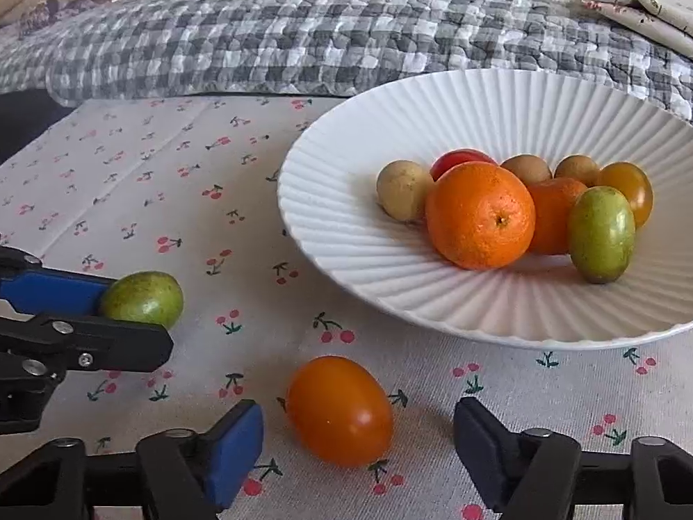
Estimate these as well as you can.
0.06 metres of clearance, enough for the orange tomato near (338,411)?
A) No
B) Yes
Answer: B)
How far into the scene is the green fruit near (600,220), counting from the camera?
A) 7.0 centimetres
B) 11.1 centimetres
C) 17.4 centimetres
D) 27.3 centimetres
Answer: C)
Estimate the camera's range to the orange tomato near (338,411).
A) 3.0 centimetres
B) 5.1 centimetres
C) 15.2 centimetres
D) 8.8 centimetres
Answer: C)
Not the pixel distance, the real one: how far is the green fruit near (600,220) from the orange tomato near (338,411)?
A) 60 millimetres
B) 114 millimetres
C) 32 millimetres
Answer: B)
